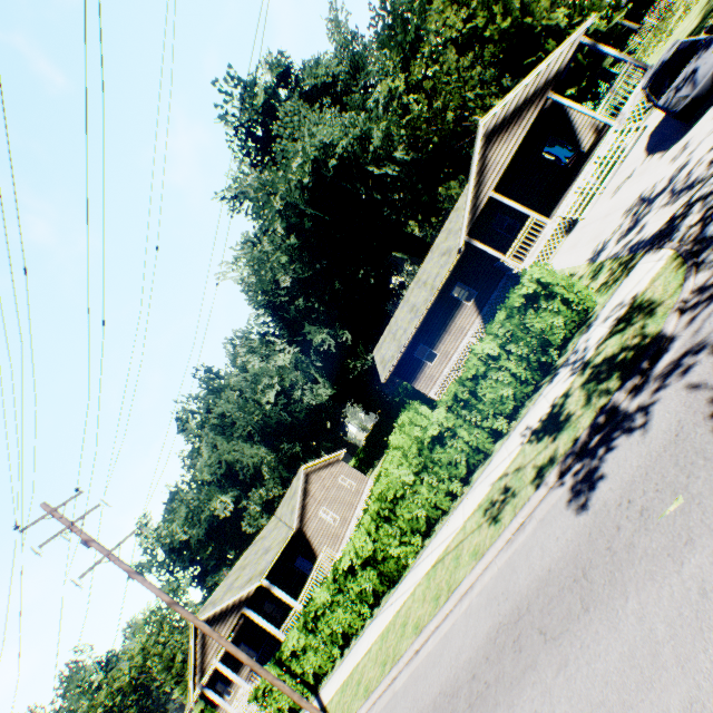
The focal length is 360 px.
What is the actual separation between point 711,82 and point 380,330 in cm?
3753

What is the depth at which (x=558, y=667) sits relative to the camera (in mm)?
4637

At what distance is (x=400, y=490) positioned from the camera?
472 inches

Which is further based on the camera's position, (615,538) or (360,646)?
(360,646)

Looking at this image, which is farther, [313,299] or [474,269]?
[313,299]

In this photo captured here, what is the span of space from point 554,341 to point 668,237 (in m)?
3.35

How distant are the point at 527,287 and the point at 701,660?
8523mm

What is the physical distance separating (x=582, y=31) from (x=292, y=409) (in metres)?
55.1

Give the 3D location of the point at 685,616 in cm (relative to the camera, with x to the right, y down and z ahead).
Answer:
(333, 263, 360)

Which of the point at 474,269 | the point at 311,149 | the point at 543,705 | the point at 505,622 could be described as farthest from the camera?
the point at 311,149

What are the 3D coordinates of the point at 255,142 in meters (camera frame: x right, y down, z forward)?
(-13.08, -27.82, 46.25)

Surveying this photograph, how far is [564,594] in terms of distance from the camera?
17.2ft

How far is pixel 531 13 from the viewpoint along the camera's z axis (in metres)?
34.9

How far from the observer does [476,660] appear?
628 cm

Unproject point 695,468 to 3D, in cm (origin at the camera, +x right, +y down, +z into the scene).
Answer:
(420, 139, 441)

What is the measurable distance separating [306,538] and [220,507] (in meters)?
50.4

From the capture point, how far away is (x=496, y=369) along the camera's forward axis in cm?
1063

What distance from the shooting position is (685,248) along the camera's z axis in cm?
717

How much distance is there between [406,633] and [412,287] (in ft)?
79.4

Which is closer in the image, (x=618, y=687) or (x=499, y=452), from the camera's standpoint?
(x=618, y=687)

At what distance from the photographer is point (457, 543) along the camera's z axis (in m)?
9.51

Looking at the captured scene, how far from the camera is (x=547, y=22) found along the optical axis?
112ft

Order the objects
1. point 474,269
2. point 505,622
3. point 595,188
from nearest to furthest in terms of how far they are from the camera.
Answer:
1. point 505,622
2. point 595,188
3. point 474,269
